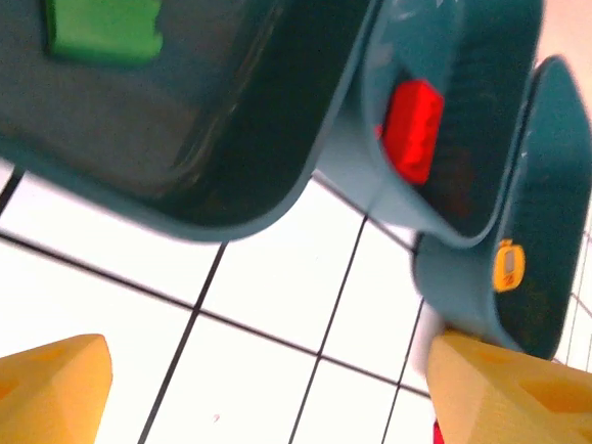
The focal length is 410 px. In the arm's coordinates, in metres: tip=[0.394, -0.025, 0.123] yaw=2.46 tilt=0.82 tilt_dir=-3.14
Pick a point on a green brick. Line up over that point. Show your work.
Green brick: pixel (101, 11)
Going straight down, the gripper lands at: (110, 288)
Error right in the picture ≈ -0.012 m
Error up in the picture ≈ 0.111 m
Picture right, in the arm's axes = (cos(yaw), sin(yaw)) = (cos(2.46), sin(2.46)) = (-0.777, 0.630)
Picture up, in the arm's axes = (-sin(yaw), cos(yaw)) = (-0.630, -0.777)
Move = error right × picture right + error up × picture up = -0.012 × (-0.777, 0.630) + 0.111 × (-0.630, -0.777) = (-0.061, -0.094) m
Target = tip + move = (0.394, -0.025) + (-0.061, -0.094) = (0.333, -0.119) m
Distance to move = √((-0.061)² + (-0.094)²) = 0.112 m
Lined up before moving (within 0.02 m)? 0.112 ≥ 0.02, so no
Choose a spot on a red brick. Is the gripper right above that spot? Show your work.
Red brick: pixel (413, 129)
Going straight down, the gripper lands at: (110, 288)
Error right in the picture ≈ 0.194 m
Error up in the picture ≈ 0.091 m
Picture right, in the arm's axes = (cos(yaw), sin(yaw)) = (cos(2.46), sin(2.46)) = (-0.777, 0.630)
Picture up, in the arm's axes = (-sin(yaw), cos(yaw)) = (-0.630, -0.777)
Move = error right × picture right + error up × picture up = 0.194 × (-0.777, 0.630) + 0.091 × (-0.630, -0.777) = (-0.208, 0.052) m
Target = tip + move = (0.394, -0.025) + (-0.208, 0.052) = (0.186, 0.027) m
Distance to move = √((-0.208)² + 0.052²) = 0.214 m
Lined up (within 0.02 m)? 0.214 ≥ 0.02, so no
